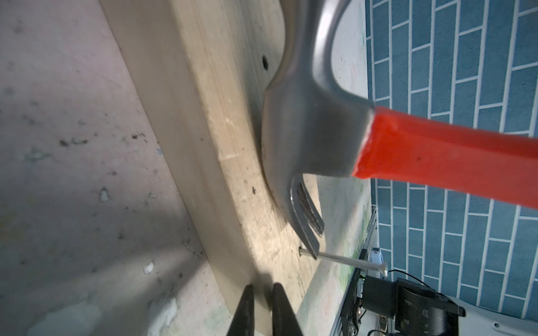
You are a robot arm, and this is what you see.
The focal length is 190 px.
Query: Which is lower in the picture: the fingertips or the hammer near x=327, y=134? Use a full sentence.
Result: In the picture, the fingertips appear lower than the hammer near x=327, y=134.
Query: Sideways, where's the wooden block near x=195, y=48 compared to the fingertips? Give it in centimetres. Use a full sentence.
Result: The TCP must translate sideways to align with the wooden block near x=195, y=48, by 2.2 cm to the left.
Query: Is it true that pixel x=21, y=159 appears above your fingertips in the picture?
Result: Yes.
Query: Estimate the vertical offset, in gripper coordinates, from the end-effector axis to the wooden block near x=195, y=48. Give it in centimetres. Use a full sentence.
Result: In the gripper's own frame, the vertical correction needed to align with the wooden block near x=195, y=48 is 9.6 cm up.
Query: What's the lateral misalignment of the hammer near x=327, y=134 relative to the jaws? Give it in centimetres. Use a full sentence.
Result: The left/right displacement of the hammer near x=327, y=134 relative to the tool tip is 2.3 cm to the right.
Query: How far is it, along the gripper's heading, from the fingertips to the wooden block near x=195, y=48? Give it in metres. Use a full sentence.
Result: The forward distance from the fingertips along the gripper's axis to the wooden block near x=195, y=48 is 0.009 m.
